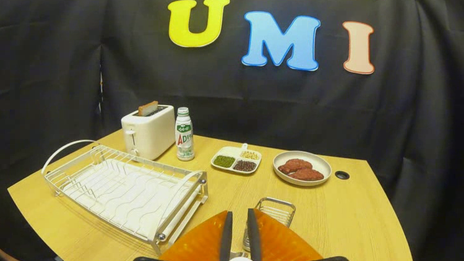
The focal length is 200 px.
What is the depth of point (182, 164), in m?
0.637
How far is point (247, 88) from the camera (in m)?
0.859
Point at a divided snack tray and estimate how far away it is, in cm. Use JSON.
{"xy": [247, 156], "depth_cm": 69.6}
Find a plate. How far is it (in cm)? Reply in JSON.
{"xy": [321, 166], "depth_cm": 64.1}
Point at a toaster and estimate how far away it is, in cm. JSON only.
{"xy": [148, 131], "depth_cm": 58.1}
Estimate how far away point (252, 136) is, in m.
0.935
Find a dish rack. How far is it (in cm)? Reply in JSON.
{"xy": [140, 193], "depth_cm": 44.3}
